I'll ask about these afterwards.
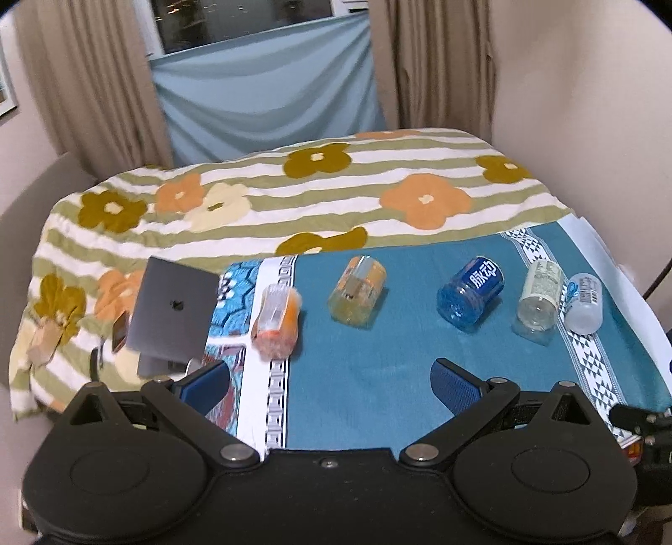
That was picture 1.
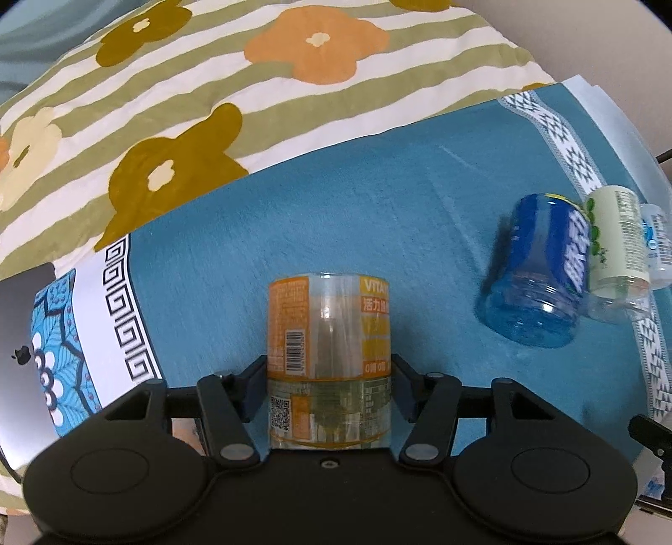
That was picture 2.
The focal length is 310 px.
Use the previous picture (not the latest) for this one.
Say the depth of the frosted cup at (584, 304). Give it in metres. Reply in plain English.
The frosted cup at (584, 304) lies at roughly 0.320 metres from the camera.
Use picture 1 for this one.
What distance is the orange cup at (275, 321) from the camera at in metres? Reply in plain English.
Judging by eye, the orange cup at (275, 321) is 0.378 metres from the camera.
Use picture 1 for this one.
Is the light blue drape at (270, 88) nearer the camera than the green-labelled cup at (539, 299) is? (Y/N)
N
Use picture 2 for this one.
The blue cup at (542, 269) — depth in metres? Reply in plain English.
The depth at the blue cup at (542, 269) is 0.146 metres.
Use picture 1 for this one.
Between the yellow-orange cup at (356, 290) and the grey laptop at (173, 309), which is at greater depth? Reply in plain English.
Of the two, the yellow-orange cup at (356, 290) and the grey laptop at (173, 309), the farther is the grey laptop.
